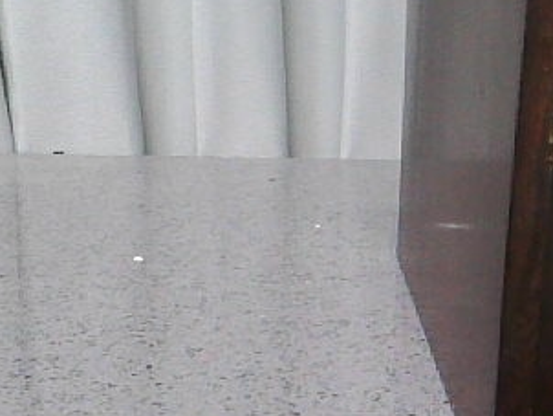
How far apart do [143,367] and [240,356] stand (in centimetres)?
4.2

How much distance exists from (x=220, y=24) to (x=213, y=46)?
0.018m

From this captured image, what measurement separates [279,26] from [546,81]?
19.72 inches

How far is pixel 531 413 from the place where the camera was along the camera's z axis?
28.0 centimetres

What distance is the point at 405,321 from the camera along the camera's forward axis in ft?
1.434

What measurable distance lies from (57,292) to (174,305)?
64mm

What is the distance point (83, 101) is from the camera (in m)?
0.764

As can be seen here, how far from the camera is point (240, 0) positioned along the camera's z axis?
2.383 feet

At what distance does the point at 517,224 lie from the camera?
0.264 metres

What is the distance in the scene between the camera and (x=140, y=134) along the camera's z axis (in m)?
0.776

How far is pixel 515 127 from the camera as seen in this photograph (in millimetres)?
257

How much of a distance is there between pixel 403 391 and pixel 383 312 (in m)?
0.084

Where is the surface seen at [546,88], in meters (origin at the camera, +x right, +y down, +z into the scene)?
(0.077, -0.034, 0.253)

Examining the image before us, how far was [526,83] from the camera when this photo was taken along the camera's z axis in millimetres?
253

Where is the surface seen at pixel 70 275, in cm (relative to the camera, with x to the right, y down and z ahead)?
(-11.1, 3.7, 50.6)

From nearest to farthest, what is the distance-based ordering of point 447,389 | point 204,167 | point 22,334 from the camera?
point 447,389
point 22,334
point 204,167

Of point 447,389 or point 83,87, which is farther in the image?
point 83,87

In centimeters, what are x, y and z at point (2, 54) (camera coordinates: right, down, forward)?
(-21.9, -12.3, 76.8)

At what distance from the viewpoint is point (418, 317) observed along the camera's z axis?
1.449ft

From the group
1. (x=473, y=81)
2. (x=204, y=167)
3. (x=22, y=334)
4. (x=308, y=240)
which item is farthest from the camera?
(x=204, y=167)

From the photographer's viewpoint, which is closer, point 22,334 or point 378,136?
point 22,334

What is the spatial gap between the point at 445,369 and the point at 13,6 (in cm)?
51.5

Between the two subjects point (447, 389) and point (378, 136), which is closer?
point (447, 389)
